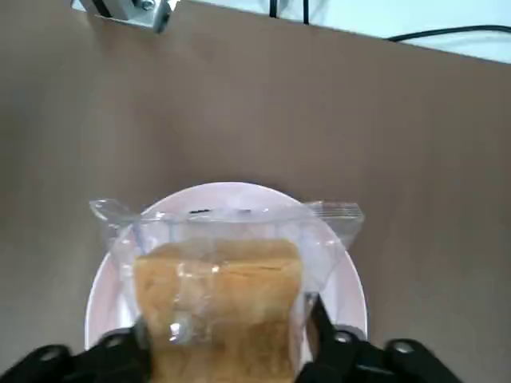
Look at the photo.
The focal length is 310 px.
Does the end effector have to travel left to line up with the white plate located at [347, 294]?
no
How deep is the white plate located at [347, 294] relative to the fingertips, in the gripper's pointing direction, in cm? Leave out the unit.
5.2
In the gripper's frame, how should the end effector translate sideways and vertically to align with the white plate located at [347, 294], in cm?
right 7.0, then down 2.1
